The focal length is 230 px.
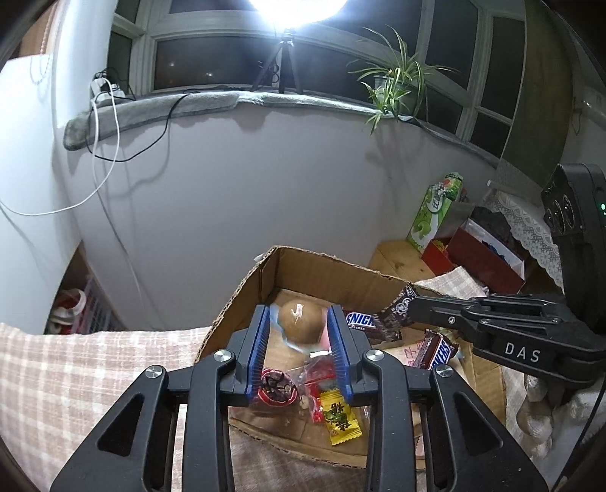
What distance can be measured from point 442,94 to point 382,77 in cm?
126.7

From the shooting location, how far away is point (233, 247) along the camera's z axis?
628 millimetres

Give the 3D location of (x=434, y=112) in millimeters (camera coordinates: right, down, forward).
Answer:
(1023, -1045, 1300)

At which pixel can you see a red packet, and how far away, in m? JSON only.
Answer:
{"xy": [274, 389], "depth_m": 0.145}

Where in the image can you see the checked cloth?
(75,379)

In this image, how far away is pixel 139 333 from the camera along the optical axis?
0.196 m

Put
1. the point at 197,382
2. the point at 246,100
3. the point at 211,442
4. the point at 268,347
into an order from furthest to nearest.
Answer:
the point at 246,100 → the point at 268,347 → the point at 197,382 → the point at 211,442

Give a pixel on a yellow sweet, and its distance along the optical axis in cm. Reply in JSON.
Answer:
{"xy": [341, 418], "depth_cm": 14.1}

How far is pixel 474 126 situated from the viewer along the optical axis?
134.4 centimetres

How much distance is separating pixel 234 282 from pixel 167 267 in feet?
0.708

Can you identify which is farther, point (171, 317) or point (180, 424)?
point (171, 317)

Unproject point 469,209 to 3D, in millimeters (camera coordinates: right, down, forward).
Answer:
(640, -158, 694)

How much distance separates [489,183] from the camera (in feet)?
2.494

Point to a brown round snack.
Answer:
(300, 322)

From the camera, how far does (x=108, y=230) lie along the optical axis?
0.460 meters

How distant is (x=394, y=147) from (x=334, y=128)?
20.2cm

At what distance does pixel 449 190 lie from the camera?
64.7cm

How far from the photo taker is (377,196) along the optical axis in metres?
0.673

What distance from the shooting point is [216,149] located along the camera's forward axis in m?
0.451

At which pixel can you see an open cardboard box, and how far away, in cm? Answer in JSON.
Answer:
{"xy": [242, 292], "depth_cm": 18.5}

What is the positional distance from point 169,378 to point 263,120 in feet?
1.634

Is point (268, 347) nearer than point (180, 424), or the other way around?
point (180, 424)

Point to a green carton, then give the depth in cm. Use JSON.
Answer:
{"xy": [434, 211], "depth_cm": 70.7}
